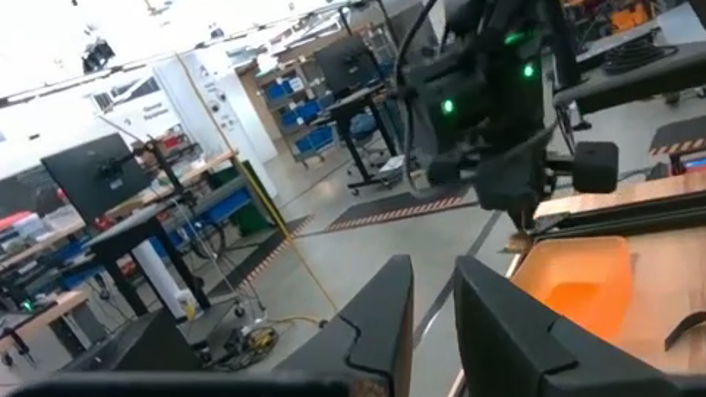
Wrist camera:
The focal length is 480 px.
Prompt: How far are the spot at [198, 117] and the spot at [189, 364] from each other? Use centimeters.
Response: 368.8 centimeters

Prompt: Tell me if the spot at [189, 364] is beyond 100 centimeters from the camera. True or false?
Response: true

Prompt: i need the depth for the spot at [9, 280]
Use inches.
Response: 98.8 inches

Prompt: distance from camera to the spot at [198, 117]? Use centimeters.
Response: 561.4 centimeters

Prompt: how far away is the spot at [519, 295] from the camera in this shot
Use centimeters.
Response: 8.1 centimeters

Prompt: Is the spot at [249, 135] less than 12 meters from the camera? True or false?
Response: true

